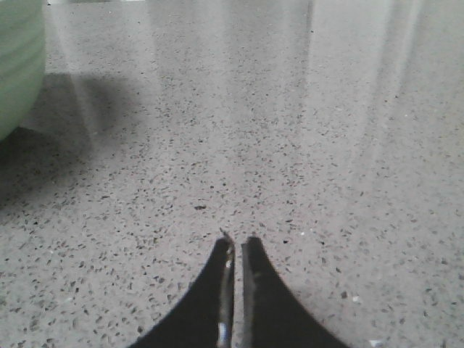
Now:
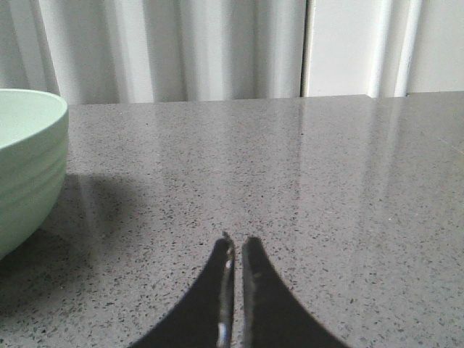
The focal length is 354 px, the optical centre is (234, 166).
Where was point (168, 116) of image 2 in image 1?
[162, 14]
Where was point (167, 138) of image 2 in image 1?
[161, 37]
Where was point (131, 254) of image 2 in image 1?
[126, 151]
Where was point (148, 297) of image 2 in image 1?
[145, 191]
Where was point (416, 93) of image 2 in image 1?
out of view
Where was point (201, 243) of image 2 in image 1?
[200, 140]
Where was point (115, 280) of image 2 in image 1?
[110, 175]
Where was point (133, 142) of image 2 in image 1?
[124, 41]
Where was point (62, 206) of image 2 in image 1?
[50, 104]
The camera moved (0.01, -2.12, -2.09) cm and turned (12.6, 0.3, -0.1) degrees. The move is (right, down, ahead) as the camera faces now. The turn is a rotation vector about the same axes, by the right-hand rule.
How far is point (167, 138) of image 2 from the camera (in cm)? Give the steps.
In image 1: (161, 37)
Lens distortion: small
Corrected for the turn = (161, 37) rotated by (-12.6, -0.3, 0.1) degrees = (163, 120)
Shift in y = 120 − 138 = -18 px
Pixels from centre = 120 − 166 = -46 px
Depth = (focal length × move down − pixels from centre × move ahead) ÷ shift = (354 × (-2.12) − (-46) × (-2.09)) ÷ (-18) = (-750.48 − 96.14) ÷ (-18) = -846.62 ÷ (-18) = 47.0 cm
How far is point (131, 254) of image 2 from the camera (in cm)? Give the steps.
In image 1: (126, 151)
Lens distortion: small
Corrected for the turn = (126, 151) rotated by (-12.6, -0.3, 0.1) degrees = (122, 229)
Shift in y = 229 − 254 = -25 px
Pixels from centre = 229 − 166 = 63 px
Depth = (focal length × move down − pixels from centre × move ahead) ÷ shift = (354 × (-2.12) − 63 × (-2.09)) ÷ (-25) = (-750.48 − (-131.67)) ÷ (-25) = -618.81 ÷ (-25) = 24.8 cm
